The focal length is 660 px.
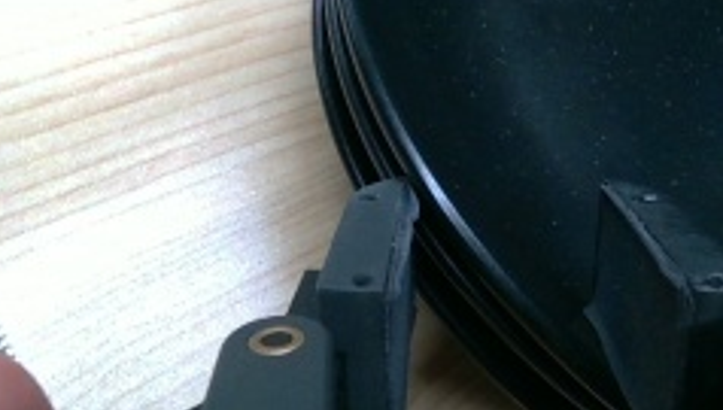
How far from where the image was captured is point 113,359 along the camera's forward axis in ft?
0.412

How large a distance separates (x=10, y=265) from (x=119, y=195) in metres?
0.023

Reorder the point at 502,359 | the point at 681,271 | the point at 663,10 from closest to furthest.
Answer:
the point at 681,271 → the point at 502,359 → the point at 663,10

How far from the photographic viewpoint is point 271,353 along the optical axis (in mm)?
70

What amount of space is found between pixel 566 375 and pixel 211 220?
82 millimetres

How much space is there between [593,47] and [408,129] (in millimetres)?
101

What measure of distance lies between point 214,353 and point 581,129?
100mm

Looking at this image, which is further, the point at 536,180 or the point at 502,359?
the point at 536,180

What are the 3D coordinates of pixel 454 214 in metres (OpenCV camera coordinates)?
(0.013, 0.001, 0.093)

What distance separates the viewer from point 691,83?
0.597ft

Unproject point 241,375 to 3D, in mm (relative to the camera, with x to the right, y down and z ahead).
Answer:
(-11, 17, 67)

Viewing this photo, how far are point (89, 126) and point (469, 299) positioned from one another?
0.310 ft

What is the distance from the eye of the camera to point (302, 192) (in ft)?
0.495

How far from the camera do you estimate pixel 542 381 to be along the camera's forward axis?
0.095 metres

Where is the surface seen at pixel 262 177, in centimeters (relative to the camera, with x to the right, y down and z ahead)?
(-2.1, -0.6, 15.0)

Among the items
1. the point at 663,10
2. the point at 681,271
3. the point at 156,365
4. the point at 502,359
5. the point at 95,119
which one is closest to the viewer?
the point at 681,271

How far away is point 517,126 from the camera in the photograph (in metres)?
0.150

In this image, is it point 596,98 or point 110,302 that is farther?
point 596,98

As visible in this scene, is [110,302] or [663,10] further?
[663,10]

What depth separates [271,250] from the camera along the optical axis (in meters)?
0.143

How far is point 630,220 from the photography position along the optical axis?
0.277ft

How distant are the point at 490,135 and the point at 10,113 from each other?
0.099 metres

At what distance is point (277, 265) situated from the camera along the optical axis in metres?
0.141
